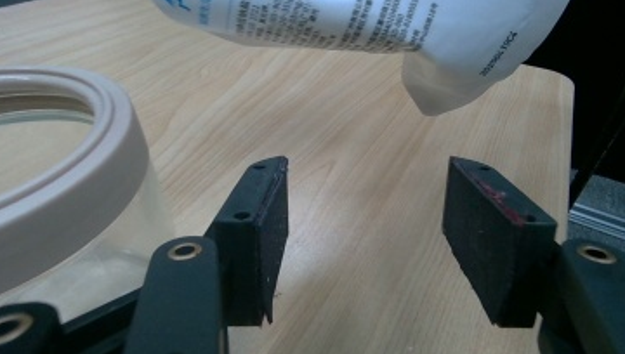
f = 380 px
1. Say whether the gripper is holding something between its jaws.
No, the space between the jaws is empty.
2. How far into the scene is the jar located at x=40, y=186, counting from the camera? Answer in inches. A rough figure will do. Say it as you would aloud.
Three inches
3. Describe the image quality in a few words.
Slightly soft and grainy
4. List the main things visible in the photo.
Gripper jaws, white printed packet, clear container, wooden table
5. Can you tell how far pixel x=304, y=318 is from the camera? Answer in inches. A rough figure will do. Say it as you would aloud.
Six inches
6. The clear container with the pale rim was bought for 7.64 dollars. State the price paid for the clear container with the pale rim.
The clear container cost 7.64 dollars.
